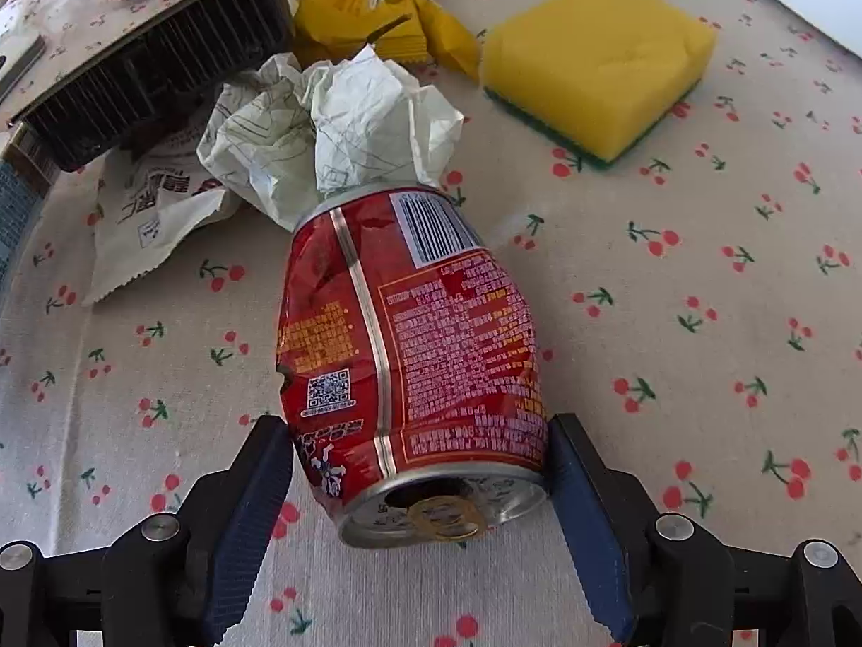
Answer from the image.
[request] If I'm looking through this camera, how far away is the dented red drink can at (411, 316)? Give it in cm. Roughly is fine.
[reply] About 10 centimetres
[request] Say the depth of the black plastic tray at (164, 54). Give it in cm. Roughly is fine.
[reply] About 13 centimetres
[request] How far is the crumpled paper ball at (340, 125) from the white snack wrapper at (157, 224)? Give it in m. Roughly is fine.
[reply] About 0.08 metres
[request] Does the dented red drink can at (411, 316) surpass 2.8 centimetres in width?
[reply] Yes
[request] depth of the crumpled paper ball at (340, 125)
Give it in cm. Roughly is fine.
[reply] About 12 centimetres
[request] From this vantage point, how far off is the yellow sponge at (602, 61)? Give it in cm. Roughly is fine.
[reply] About 15 centimetres
